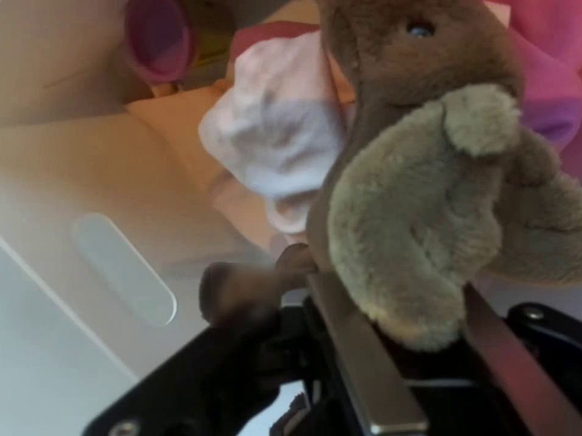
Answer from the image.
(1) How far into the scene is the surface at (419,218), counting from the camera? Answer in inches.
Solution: roughly 4.0 in
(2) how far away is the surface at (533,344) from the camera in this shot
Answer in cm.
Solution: roughly 11.8 cm
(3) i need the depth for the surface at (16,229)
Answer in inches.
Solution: roughly 10.8 in
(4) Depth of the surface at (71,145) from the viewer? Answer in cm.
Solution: roughly 31.7 cm
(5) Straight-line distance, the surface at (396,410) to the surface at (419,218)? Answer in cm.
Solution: roughly 4.4 cm
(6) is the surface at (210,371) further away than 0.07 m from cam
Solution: yes
